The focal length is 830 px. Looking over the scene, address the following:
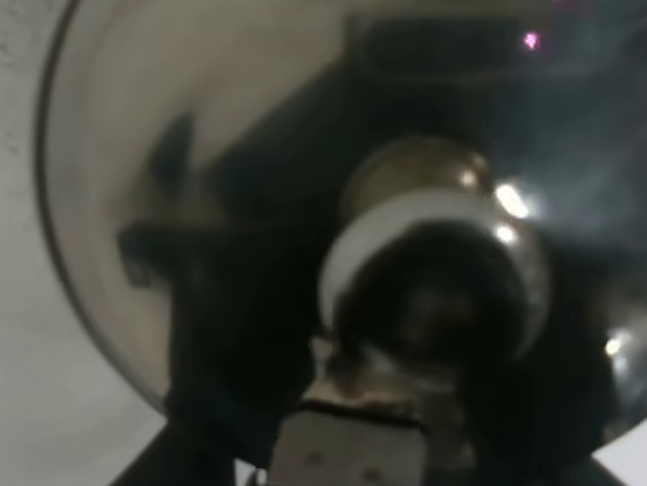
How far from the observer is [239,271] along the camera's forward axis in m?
0.100

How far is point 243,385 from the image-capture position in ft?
0.331

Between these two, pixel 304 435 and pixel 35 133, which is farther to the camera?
pixel 35 133

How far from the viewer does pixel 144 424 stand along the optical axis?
6.87 inches

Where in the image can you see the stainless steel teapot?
[305,135]

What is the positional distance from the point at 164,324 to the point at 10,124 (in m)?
0.070

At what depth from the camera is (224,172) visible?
99 millimetres

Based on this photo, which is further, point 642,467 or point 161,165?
point 642,467

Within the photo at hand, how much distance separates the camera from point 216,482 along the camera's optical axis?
10.7 cm

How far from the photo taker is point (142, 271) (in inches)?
4.10

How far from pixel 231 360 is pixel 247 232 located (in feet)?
0.051

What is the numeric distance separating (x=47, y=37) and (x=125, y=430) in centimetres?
8.0

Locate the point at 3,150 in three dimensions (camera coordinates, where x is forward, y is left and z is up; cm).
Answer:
(15.5, 5.9, 1.7)

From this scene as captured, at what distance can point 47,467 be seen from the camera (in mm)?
177

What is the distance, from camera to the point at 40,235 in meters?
0.161

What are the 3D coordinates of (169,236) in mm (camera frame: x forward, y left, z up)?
(102, 19, 1)
